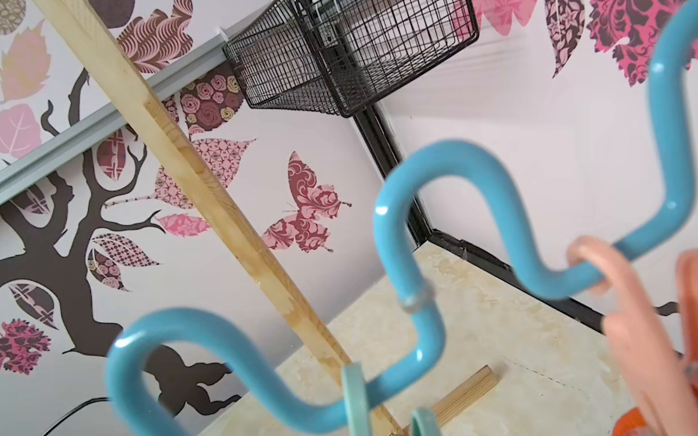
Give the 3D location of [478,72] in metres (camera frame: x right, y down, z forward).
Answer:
(0.151, -0.155, 0.452)

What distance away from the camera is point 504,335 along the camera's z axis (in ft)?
1.61

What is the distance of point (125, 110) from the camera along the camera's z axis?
293 millimetres

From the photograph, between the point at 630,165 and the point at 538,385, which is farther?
the point at 538,385

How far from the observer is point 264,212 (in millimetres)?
712

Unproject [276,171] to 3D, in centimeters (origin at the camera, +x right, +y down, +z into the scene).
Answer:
(-12.2, -7.2, 70.5)

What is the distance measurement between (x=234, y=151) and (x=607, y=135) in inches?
21.12

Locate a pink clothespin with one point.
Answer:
(695, 352)

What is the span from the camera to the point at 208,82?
25.21 inches

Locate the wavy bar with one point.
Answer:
(405,255)

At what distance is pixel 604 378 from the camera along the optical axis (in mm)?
378

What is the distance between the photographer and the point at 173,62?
1.957ft

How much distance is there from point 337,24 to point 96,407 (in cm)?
69.5

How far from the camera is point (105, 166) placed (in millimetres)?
617

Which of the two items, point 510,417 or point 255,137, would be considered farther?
point 255,137

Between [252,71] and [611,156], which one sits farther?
[252,71]

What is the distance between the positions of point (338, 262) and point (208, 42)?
40.0 centimetres

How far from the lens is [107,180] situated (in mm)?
621

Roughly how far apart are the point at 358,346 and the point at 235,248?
1.183ft
